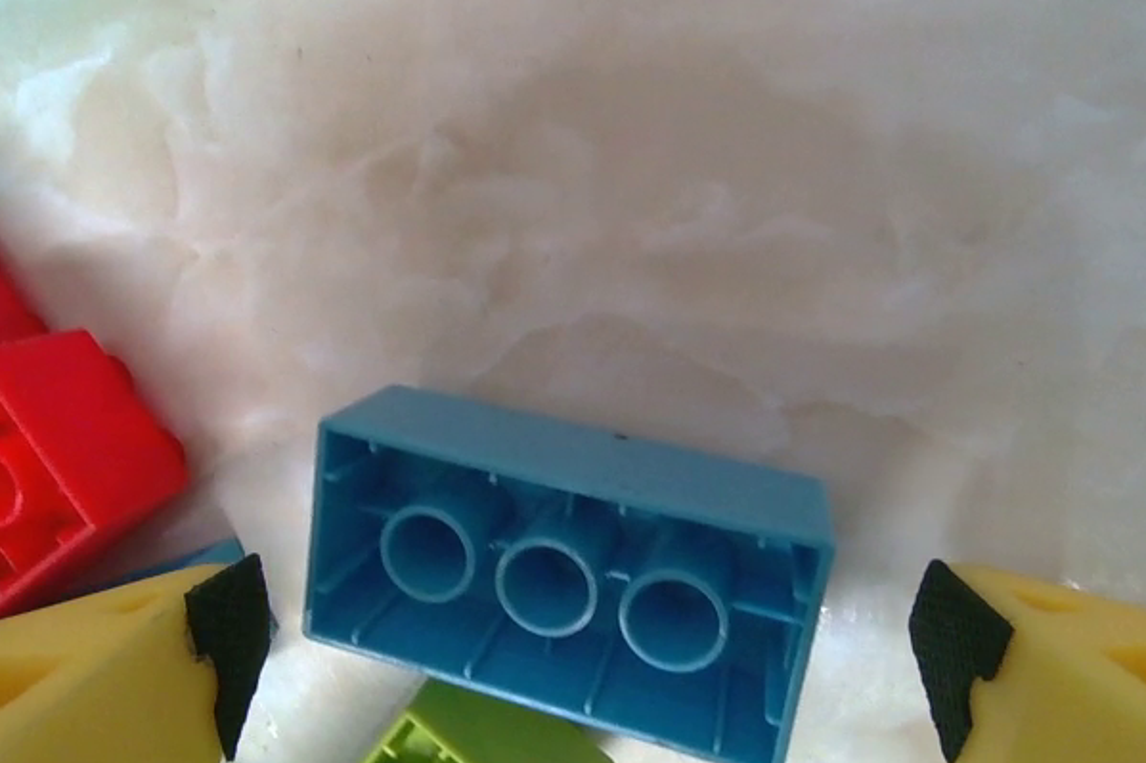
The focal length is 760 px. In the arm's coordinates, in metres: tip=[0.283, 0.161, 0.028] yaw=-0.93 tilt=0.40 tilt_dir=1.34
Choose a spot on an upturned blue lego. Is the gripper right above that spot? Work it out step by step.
Upturned blue lego: pixel (567, 566)
Where the gripper would land: (590, 595)
Error right in the image ≈ -0.005 m
Error up in the image ≈ 0.000 m
Image right, in the arm's axes = (cos(yaw), sin(yaw)) = (cos(-0.93), sin(-0.93)) = (0.598, -0.802)
Image up, in the arm's axes = (-sin(yaw), cos(yaw)) = (0.802, 0.598)
Move = error right × image right + error up × image up = -0.005 × (0.598, -0.802) + 0.000 × (0.802, 0.598) = (-0.003, 0.004) m
Target = tip + move = (0.283, 0.161) + (-0.003, 0.004) = (0.280, 0.165) m
Length of the move = √((-0.003)² + 0.004²) = 0.005 m
Lined up (within 0.02 m)? 0.005 < 0.02, so yes
